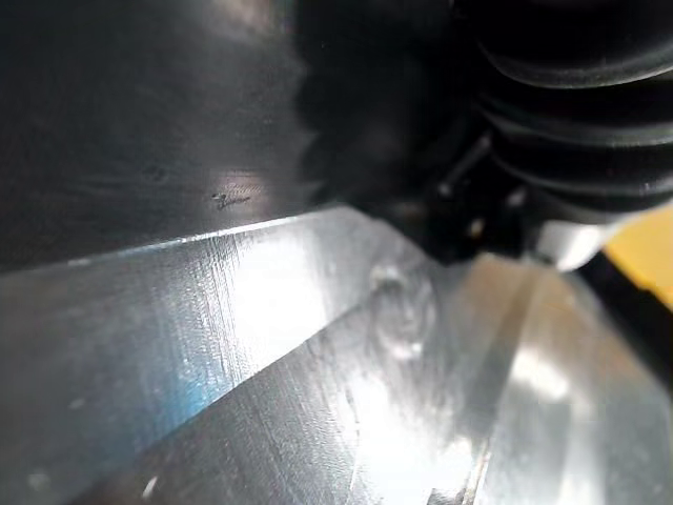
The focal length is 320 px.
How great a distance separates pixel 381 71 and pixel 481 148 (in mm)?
53

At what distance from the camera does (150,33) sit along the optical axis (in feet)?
0.13

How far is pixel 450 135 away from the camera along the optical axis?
0.311ft

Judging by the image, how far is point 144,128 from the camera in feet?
0.16

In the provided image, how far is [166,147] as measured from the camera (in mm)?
52

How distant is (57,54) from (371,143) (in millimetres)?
59

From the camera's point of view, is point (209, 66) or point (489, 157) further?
point (489, 157)

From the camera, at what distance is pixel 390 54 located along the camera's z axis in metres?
0.06

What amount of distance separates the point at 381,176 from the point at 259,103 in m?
0.04

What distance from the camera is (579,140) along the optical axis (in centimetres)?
7.1

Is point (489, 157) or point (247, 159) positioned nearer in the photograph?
point (247, 159)

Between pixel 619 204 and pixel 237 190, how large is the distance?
0.293ft

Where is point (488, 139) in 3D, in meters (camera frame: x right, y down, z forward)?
(0.044, -0.037, 0.098)

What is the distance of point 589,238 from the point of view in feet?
0.31

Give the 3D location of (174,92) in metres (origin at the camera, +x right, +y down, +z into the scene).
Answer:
(-0.025, -0.025, 0.047)

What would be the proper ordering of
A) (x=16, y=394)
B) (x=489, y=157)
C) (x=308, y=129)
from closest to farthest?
(x=16, y=394) → (x=308, y=129) → (x=489, y=157)

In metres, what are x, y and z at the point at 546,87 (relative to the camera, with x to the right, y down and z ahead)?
(0.041, -0.036, 0.066)

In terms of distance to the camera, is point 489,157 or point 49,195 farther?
point 489,157

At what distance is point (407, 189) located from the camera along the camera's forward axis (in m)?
0.11

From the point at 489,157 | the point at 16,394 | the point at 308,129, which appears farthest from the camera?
the point at 489,157

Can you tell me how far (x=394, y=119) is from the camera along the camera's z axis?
3.06 inches

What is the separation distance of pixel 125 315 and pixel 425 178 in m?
0.09
